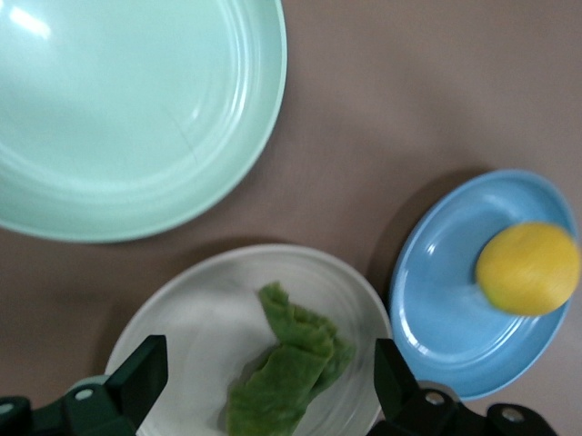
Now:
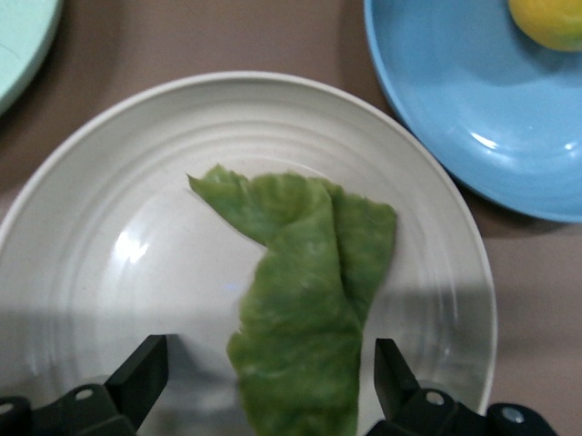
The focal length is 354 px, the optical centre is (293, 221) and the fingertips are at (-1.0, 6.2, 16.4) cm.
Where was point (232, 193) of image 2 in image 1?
[280, 311]
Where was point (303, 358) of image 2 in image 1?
[270, 413]
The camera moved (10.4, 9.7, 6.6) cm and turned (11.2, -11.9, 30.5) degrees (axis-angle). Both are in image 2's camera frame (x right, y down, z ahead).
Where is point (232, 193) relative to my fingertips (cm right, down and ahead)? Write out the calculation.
Same point in image 1: (280, 311)
Lens distortion: small
With the camera's turn undone = (280, 311) rotated by (-11.2, 11.9, -30.5) degrees = (425, 363)
Parallax in x = 425 - 232 = 193 px
Pixels from centre = 425 - 293 = 132 px
Depth = (focal length × move right - pixels from centre × move ahead) / parallax = (354 × 10.4 - 132 × 6.6) / 193 = (3681.6 - 871.2) / 193 = 2810.4 / 193 = 14.6 cm
Right of the camera = (x - centre x) × depth / focal length = (232 - 293) × 14.6 / 354 = -2.5 cm
Down from the camera = (y - centre y) × depth / focal length = (193 - 221) × 14.6 / 354 = -1.2 cm
Offset = (right, down, depth) - fingertips = (-2.5, -1.2, 14.6) - (-1.0, 6.2, 16.4) = (-1.5, -7.4, -1.8) cm
If I closed now, would that point be between the fingertips? no
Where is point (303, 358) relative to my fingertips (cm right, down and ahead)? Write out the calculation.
Same point in image 1: (270, 413)
Lens distortion: small
With the camera's turn undone = (270, 413) rotated by (-11.2, 11.9, -30.5) degrees = (483, 483)
Parallax in x = 483 - 303 = 180 px
Pixels from centre = 483 - 293 = 190 px
Depth = (focal length × move right - pixels from centre × move ahead) / parallax = (354 × 10.4 - 190 × 6.6) / 180 = (3681.6 - 1254) / 180 = 2427.6 / 180 = 13.5 cm
Right of the camera = (x - centre x) × depth / focal length = (303 - 293) × 13.5 / 354 = 0.4 cm
Down from the camera = (y - centre y) × depth / focal length = (358 - 221) × 13.5 / 354 = 5.2 cm
Offset = (right, down, depth) - fingertips = (0.4, 5.2, 13.5) - (-1.0, 6.2, 16.4) = (1.4, -1.0, -2.9) cm
If I closed now, would that point be between the fingertips? maybe
